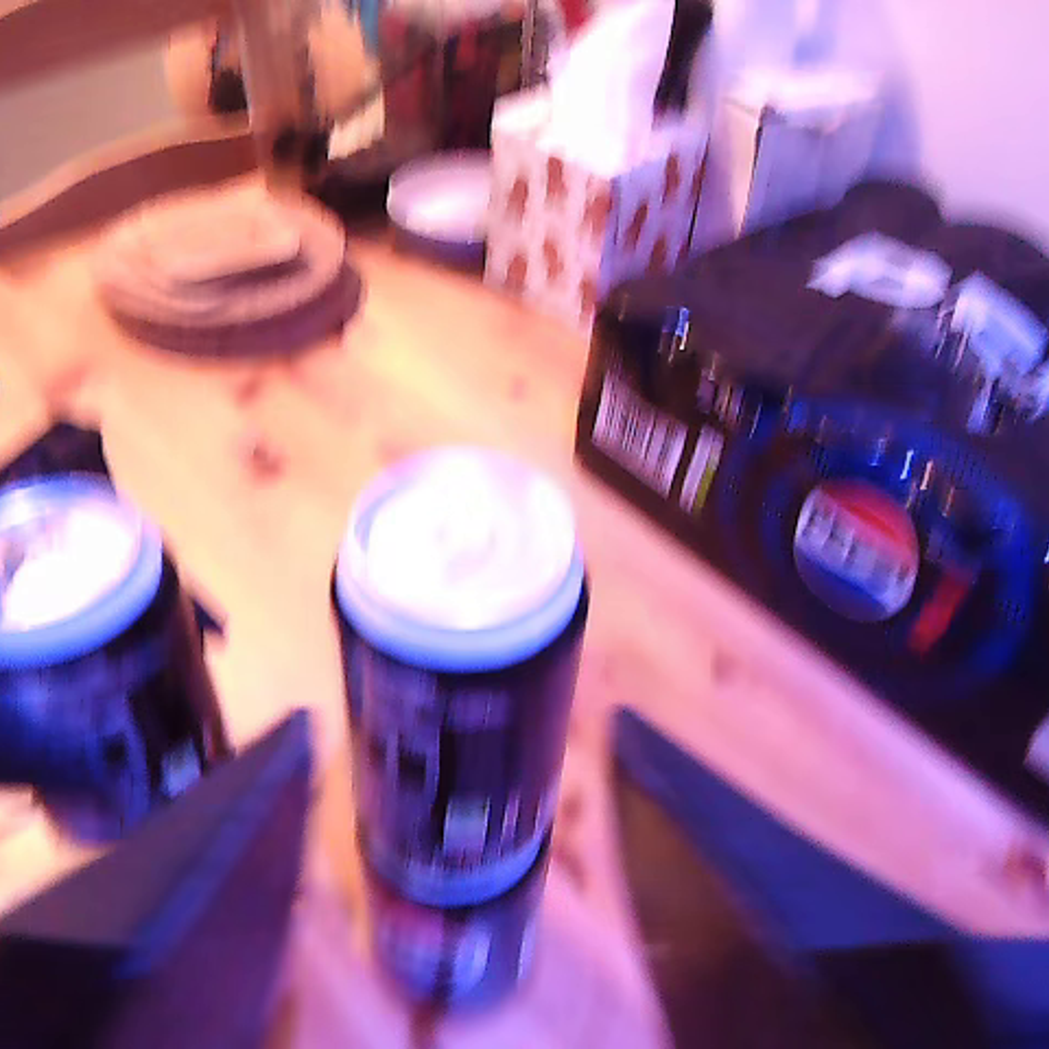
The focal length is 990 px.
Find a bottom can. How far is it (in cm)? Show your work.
Location: (453, 956)
Endpoints: (373, 936), (536, 919)
Span in the image = sqrt((536 - 373)**2 + (936 - 919)**2) = 164 px
Real span ~ 5.7 cm
Depth = focal length * real span / span in the image = 990 * 5.7 / 164 = 34.4 cm
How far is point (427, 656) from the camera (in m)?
0.221
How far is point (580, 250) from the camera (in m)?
0.664
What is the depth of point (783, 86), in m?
0.632
